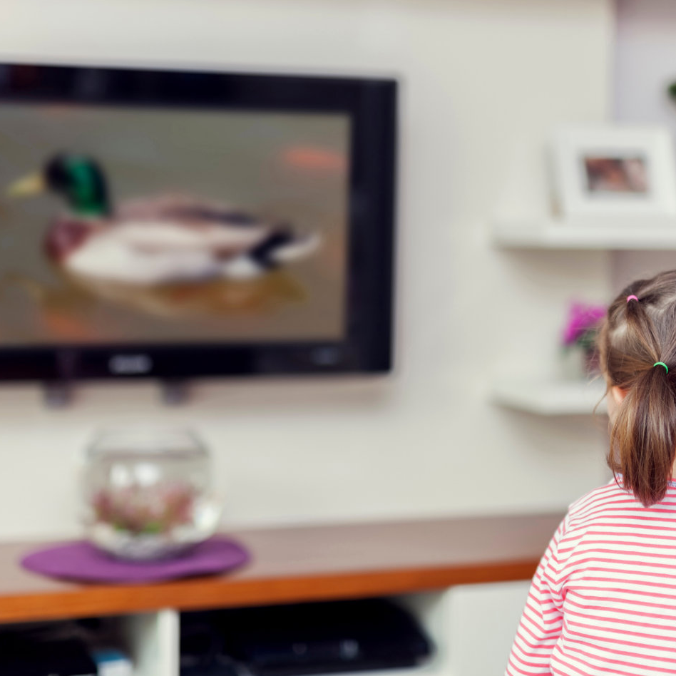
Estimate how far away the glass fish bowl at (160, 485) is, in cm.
213.1
